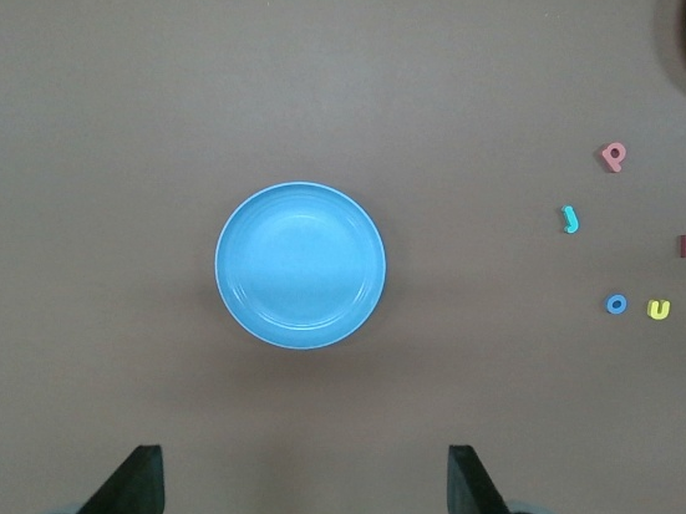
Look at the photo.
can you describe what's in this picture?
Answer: a round blue plate sits on a plain grayish-brown surface, with a few small colorful letter-shaped pieces off to the right and two dark gripper fingers at the bottom edge.
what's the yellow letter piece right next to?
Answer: it's next to the small blue ring-shaped piece that looks like an o.
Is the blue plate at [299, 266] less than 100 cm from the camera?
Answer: Yes
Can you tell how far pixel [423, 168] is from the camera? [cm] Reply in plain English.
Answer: Around 57.0 cm.
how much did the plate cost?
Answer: i can't tell the plate's price from a photo.
